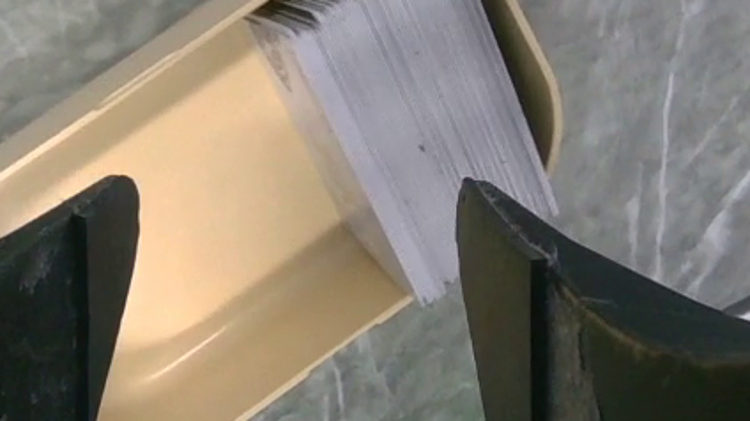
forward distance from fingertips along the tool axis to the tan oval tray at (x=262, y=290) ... 1.4 in.
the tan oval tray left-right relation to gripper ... Left.
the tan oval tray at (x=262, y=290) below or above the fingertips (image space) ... Below.
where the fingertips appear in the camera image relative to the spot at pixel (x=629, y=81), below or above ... Below.
